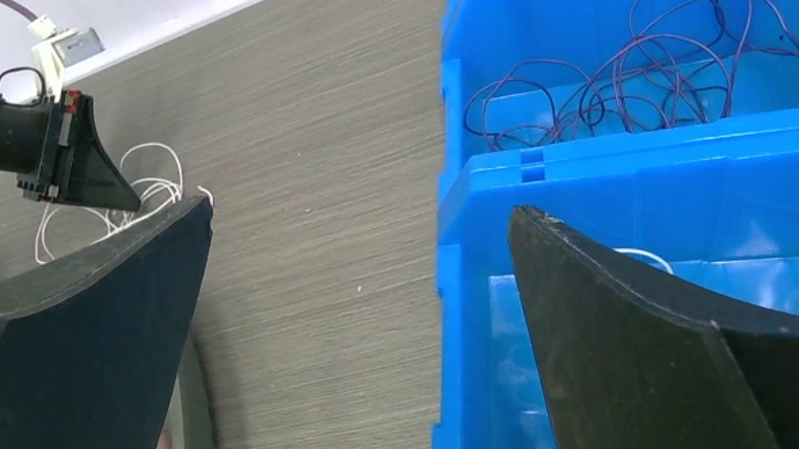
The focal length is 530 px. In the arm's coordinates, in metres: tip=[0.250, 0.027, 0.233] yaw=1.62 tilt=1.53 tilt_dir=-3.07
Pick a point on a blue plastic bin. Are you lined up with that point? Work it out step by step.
Blue plastic bin: at (710, 204)
Going straight down, the gripper lands at: (515, 393)
Error right in the picture ≈ 0.119 m
Error up in the picture ≈ 0.062 m
Picture right, in the arm's axes = (cos(yaw), sin(yaw)) = (cos(1.62), sin(1.62)) = (-0.049, 0.999)
Picture up, in the arm's axes = (-sin(yaw), cos(yaw)) = (-0.999, -0.049)
Move = error right × picture right + error up × picture up = 0.119 × (-0.049, 0.999) + 0.062 × (-0.999, -0.049) = (-0.068, 0.116) m
Goal = tip + move = (0.250, 0.027) + (-0.068, 0.116) = (0.182, 0.143) m
Distance to move = √((-0.068)² + 0.116²) = 0.134 m
Lined up (within 0.02 m)? 0.134 ≥ 0.02, so no
